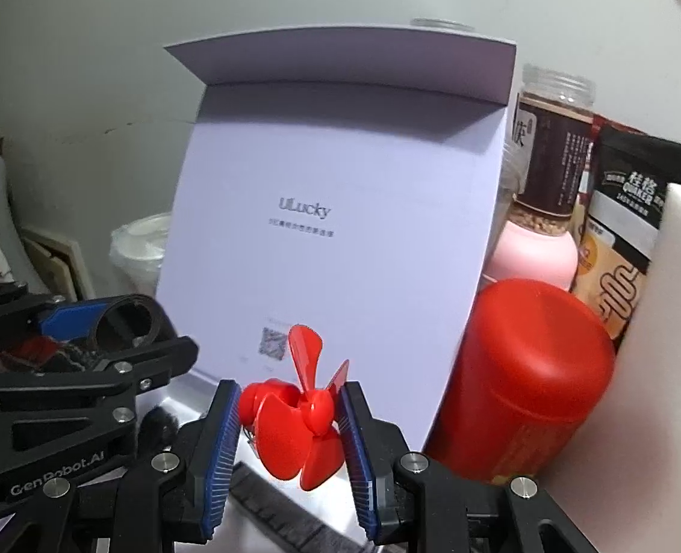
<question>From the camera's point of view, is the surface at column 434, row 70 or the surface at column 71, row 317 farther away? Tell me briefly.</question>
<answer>The surface at column 434, row 70, by depth.</answer>
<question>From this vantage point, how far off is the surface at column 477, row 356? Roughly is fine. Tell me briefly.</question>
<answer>The depth is 188 mm.</answer>
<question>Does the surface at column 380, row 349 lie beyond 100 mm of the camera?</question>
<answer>yes</answer>
